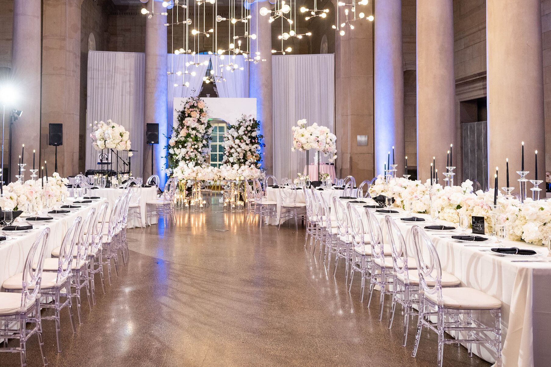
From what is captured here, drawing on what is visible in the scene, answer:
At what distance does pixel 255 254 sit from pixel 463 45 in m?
10.8

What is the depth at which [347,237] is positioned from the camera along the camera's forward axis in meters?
6.42

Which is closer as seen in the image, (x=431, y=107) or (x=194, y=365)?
(x=194, y=365)

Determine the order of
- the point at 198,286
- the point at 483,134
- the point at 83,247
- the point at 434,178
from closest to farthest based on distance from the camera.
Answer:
the point at 83,247 < the point at 198,286 < the point at 434,178 < the point at 483,134

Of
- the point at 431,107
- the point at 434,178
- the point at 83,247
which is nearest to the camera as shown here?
the point at 83,247

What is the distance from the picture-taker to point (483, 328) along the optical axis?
3.88 m

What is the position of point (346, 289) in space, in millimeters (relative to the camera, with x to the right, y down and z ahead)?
(742, 1120, 6140)

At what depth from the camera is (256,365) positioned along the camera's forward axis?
3881mm

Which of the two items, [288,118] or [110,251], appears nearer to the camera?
[110,251]

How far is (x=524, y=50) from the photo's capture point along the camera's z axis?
24.5 ft

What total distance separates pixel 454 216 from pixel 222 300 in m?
2.41

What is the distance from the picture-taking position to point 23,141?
488 inches

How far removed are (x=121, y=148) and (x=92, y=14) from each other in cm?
1008

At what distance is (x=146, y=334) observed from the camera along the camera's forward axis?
4390 mm

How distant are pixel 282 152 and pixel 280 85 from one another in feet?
6.91

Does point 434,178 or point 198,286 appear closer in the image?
point 198,286

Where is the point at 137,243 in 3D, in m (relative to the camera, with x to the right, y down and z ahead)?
(-2.16, 0.94, 8.55)

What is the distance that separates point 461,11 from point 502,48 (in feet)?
30.2

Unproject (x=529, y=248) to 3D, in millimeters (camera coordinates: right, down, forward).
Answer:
(1802, 454, 4253)

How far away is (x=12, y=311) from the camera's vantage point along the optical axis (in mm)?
3365

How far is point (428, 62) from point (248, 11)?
1111cm

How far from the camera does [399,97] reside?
13231 millimetres

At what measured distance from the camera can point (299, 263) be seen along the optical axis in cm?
736
